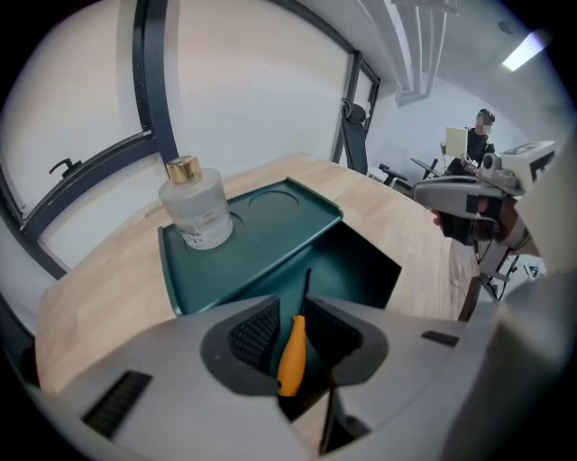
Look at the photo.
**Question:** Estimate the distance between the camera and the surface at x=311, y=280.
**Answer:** Roughly 192 millimetres.

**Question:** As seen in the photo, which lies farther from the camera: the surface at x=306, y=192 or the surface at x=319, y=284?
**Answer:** The surface at x=306, y=192.

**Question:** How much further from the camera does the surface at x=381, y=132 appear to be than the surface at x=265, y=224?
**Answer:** Roughly 1562 millimetres.

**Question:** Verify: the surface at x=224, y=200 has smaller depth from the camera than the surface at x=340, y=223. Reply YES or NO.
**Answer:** YES.

